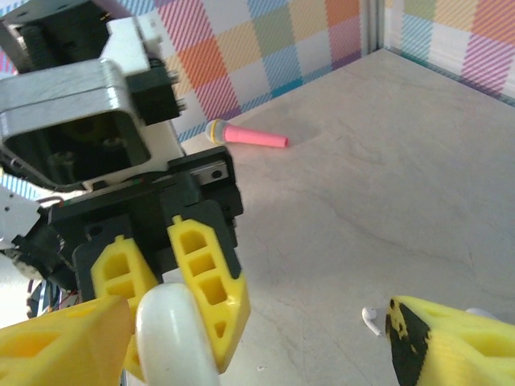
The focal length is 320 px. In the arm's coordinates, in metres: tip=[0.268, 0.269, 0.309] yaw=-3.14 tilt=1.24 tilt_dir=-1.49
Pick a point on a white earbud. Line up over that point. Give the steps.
White earbud: at (368, 314)
Where the gripper would land: below the picture
Error right in the picture ≈ 0.063 m
Error up in the picture ≈ 0.113 m
Picture right, in the arm's axes = (cos(yaw), sin(yaw)) = (cos(-3.14), sin(-3.14)) = (-1.000, -0.002)
Picture up, in the arm's axes = (-sin(yaw), cos(yaw)) = (0.002, -1.000)
Move = error right · picture right + error up · picture up = 0.063 · (-1.000, -0.002) + 0.113 · (0.002, -1.000) = (-0.063, -0.113) m
Target = tip + move = (0.268, 0.269) + (-0.063, -0.113) = (0.205, 0.156) m
Distance to move = √((-0.063)² + (-0.113)²) = 0.129 m
Lined up before moving (within 0.02 m)? 0.129 ≥ 0.02, so no
